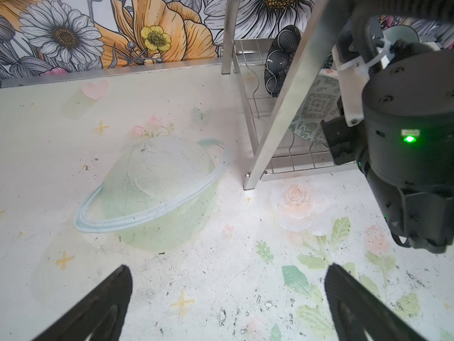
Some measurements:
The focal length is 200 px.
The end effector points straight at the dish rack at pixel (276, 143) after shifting six centimetres to the right and zero centimetres up.
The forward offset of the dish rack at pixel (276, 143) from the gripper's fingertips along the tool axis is fifteen centimetres.
